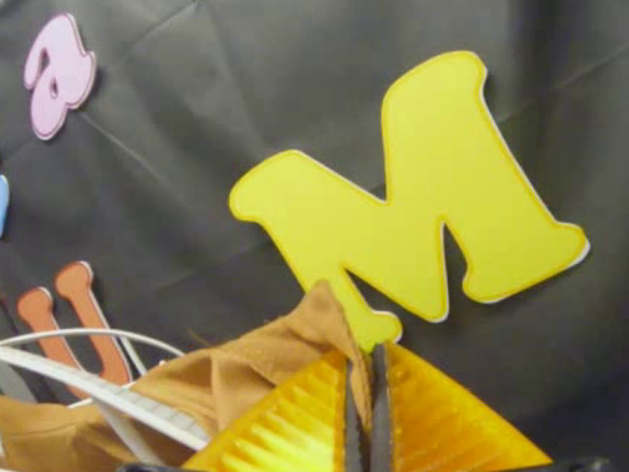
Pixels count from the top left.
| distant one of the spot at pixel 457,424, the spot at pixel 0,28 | The spot at pixel 0,28 |
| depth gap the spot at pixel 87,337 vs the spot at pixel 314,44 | 25.2 cm |
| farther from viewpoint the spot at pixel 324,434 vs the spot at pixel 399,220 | The spot at pixel 399,220 |
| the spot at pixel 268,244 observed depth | 63.1 cm |
